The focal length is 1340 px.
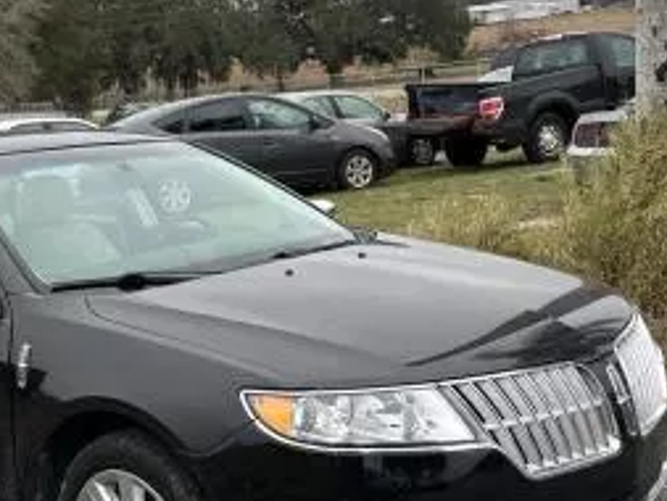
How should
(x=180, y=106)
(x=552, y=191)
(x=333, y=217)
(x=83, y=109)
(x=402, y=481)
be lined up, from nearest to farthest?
(x=402, y=481) → (x=333, y=217) → (x=552, y=191) → (x=180, y=106) → (x=83, y=109)

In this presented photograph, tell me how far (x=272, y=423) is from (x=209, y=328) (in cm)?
43

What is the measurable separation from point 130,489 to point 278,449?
0.57m

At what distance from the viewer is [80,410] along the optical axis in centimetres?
382

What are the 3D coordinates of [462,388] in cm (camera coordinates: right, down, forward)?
(33, 36, 349)

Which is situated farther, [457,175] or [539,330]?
[457,175]

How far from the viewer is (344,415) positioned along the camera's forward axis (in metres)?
3.43

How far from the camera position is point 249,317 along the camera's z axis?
12.5ft

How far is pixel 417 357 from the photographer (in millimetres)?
3558

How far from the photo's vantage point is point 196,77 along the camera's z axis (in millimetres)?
71896

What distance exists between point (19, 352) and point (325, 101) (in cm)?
1583

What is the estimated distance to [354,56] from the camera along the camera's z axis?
263 ft

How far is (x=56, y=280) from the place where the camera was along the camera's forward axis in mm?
4212

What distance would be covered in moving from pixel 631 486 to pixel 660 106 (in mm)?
4606

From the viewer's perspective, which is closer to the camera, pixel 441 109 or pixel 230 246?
pixel 230 246

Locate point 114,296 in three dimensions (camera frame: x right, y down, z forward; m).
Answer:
(-0.67, 0.14, 4.09)

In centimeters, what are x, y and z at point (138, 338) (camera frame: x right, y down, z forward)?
(-56, 25, 380)

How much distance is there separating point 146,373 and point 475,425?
36.4 inches

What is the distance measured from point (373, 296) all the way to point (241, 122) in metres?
13.3

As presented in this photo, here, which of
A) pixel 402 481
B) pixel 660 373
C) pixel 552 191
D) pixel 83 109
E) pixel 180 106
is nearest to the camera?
pixel 402 481

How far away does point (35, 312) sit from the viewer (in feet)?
13.3

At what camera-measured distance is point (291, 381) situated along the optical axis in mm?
3481

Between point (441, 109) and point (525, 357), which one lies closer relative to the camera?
point (525, 357)
